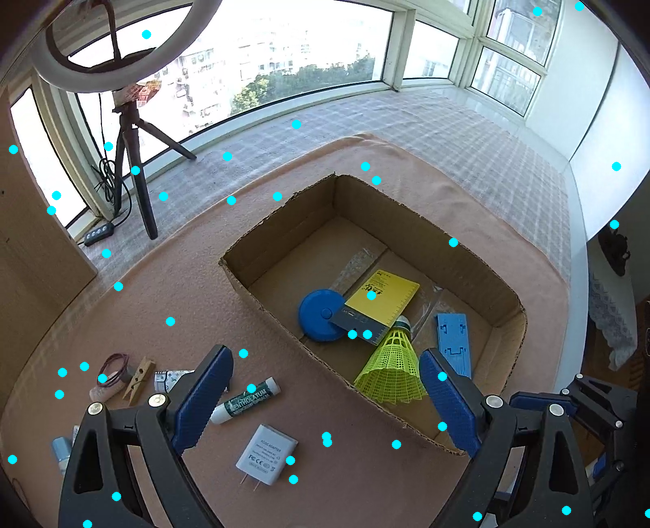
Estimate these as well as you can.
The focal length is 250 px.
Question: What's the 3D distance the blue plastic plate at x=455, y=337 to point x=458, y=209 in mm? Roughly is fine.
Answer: about 221 millimeters

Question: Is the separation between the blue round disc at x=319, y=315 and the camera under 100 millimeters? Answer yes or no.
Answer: no

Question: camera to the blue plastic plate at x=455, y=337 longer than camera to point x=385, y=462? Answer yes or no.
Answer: yes

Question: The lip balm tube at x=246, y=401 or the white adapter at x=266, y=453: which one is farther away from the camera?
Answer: the lip balm tube

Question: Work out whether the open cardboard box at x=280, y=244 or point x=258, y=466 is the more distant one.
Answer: the open cardboard box at x=280, y=244

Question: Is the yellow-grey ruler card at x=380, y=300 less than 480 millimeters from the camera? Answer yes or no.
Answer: yes

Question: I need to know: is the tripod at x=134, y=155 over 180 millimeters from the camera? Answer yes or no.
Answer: yes

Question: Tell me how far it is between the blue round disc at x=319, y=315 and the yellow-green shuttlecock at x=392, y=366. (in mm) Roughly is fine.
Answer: about 83 millimeters

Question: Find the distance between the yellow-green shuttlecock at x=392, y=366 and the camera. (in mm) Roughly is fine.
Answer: about 172 millimeters

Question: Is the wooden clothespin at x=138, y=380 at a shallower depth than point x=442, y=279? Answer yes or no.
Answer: yes

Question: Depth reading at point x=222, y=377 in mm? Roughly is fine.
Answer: about 97 millimeters

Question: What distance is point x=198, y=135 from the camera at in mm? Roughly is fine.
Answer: about 399 millimeters

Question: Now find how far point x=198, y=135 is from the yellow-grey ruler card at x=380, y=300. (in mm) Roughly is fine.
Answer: about 470 millimeters

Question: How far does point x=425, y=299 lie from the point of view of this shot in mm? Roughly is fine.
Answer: about 258 millimeters

